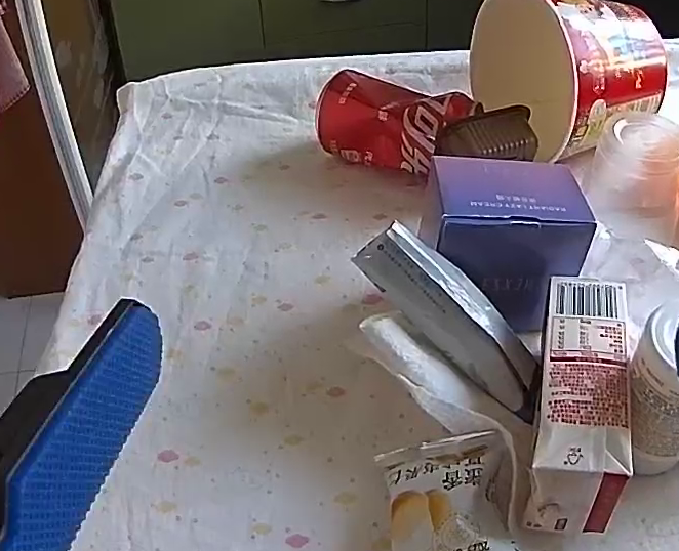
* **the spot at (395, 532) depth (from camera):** 24.4 centimeters
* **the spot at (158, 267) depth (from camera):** 39.5 centimeters
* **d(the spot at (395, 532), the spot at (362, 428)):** 6.8 centimeters
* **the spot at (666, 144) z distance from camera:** 31.7 centimeters
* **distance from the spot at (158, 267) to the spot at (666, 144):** 31.7 centimeters
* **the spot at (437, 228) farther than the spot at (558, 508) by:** 7.1 centimeters
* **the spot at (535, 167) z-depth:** 31.4 centimeters
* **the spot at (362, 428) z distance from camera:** 30.4 centimeters
